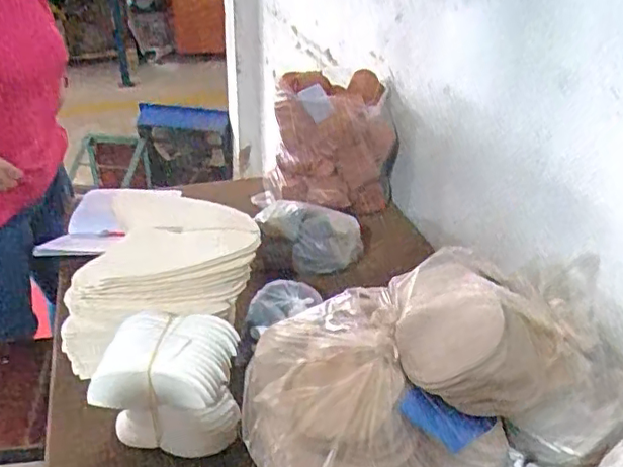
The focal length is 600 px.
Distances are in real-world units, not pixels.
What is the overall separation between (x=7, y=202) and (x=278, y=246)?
0.615 metres

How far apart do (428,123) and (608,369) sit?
64.8cm

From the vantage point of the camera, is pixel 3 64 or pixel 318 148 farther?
pixel 318 148

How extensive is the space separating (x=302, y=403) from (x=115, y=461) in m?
0.742

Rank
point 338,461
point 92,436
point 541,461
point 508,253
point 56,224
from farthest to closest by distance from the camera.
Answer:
point 56,224 → point 92,436 → point 508,253 → point 541,461 → point 338,461

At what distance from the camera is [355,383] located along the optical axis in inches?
24.59

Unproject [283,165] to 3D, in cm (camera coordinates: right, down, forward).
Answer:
(-5.8, -14.2, 125.2)

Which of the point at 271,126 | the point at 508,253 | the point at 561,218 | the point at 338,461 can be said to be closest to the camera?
the point at 338,461

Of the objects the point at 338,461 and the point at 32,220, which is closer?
the point at 338,461

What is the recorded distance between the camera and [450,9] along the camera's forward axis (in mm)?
938

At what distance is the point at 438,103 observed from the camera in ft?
3.686

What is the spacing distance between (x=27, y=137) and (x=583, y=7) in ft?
3.518

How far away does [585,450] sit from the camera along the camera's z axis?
2.076 ft

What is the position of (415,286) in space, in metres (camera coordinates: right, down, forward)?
(0.128, 0.066, 0.742)

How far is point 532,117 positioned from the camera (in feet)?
2.903

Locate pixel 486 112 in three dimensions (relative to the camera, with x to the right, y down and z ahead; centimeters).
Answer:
(29.2, -20.1, 100.1)

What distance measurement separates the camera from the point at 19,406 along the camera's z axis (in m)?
1.198

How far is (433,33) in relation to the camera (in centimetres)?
103.3

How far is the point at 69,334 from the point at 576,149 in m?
0.777

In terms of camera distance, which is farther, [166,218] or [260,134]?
[260,134]

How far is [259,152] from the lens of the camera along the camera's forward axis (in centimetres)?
278.7

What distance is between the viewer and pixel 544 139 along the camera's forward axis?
0.860m

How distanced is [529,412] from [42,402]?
0.963m
